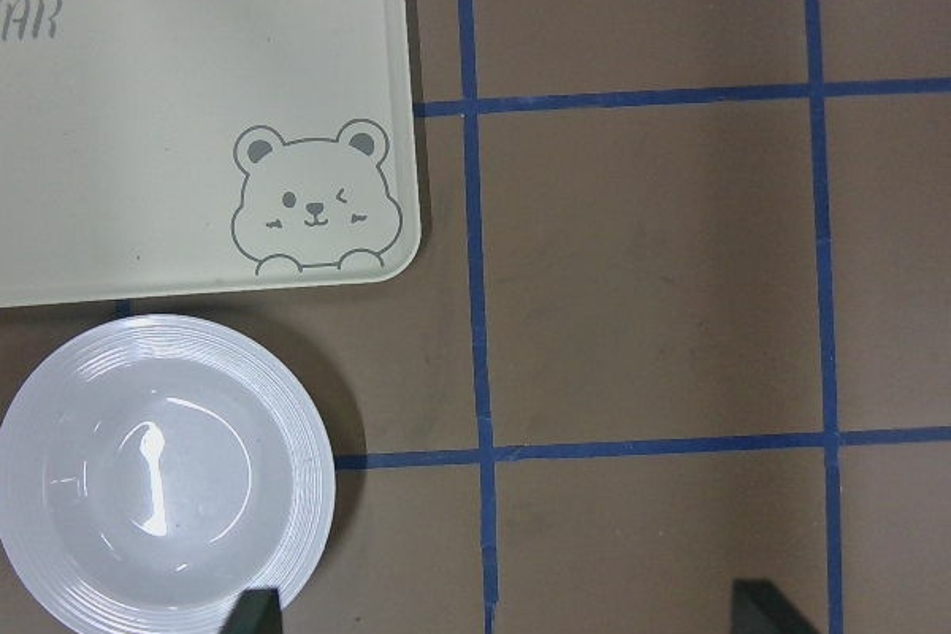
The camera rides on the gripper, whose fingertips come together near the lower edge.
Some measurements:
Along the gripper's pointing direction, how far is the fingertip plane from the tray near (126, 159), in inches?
14 in
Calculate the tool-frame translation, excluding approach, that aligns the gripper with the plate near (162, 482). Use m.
0.21 m left; 0.07 m down
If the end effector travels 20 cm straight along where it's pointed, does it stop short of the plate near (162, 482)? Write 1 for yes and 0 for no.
1
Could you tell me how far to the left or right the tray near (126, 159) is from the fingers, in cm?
23 cm left
